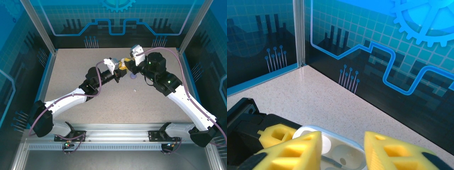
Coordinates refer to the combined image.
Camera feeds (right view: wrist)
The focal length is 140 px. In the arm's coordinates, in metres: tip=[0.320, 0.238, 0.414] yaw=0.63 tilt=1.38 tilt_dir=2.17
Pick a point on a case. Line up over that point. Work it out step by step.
Case: at (345, 157)
Where the gripper would land: (340, 147)
Offset right in the image ~ 0.005 m
Offset up in the image ~ -0.003 m
Image right, in the arm's axes = (cos(yaw), sin(yaw)) = (cos(0.63), sin(0.63)) = (0.808, 0.589)
Image up, in the arm's axes = (-sin(yaw), cos(yaw)) = (-0.589, 0.808)
Move = offset right * image right + offset up * image up = 0.005 * (0.808, 0.589) + (-0.003) * (-0.589, 0.808) = (0.006, 0.001) m
Goal = tip + move = (0.320, 0.238) + (0.006, 0.001) = (0.326, 0.239) m
Distance to move = sqrt(0.006**2 + 0.001**2) = 0.006 m
Lined up before the move (within 0.02 m)? 0.006 < 0.02, so yes
